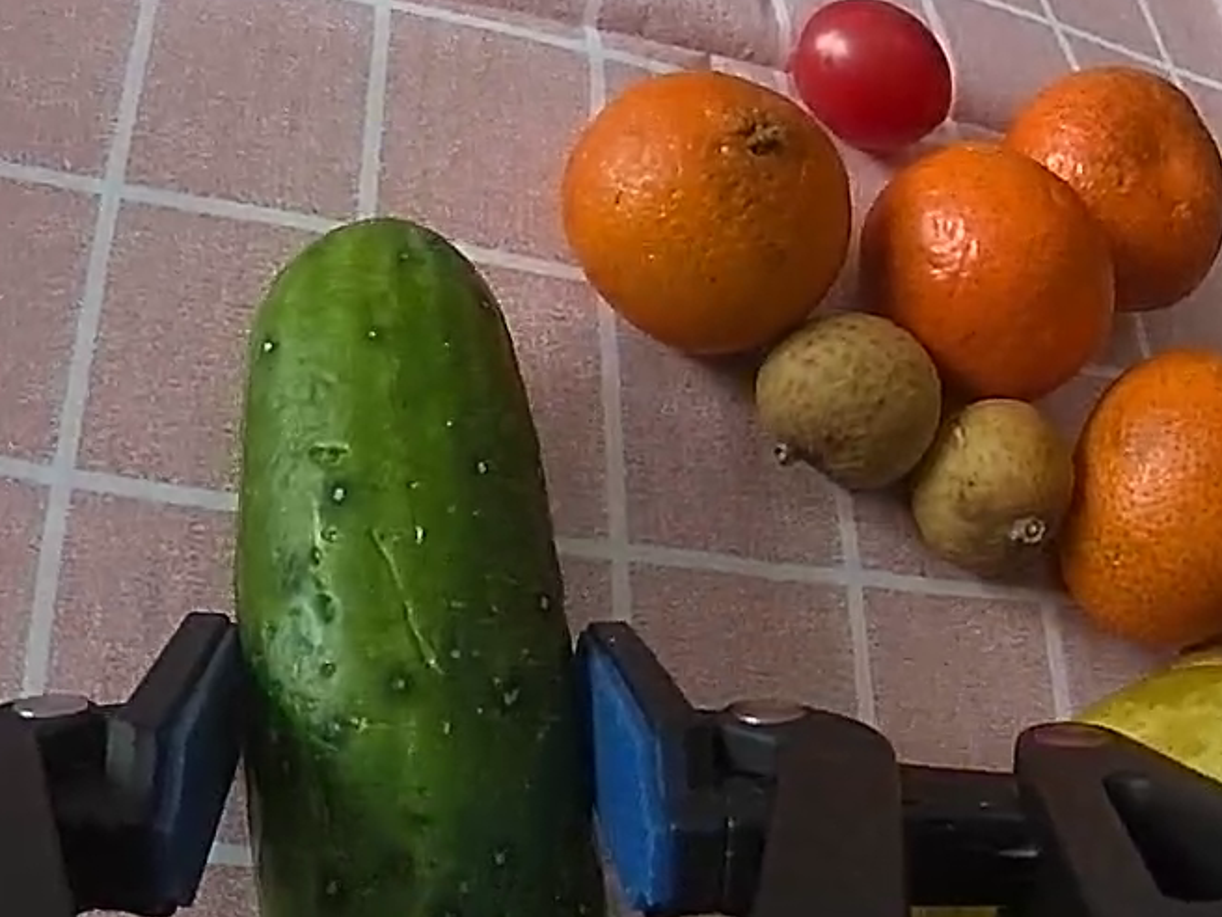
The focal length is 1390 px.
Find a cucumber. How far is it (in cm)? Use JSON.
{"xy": [420, 772], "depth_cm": 12.4}
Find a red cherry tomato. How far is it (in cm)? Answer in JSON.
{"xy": [865, 66], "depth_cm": 23.3}
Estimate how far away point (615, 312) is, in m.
0.21
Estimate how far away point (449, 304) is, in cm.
15.9
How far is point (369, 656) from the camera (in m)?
0.13
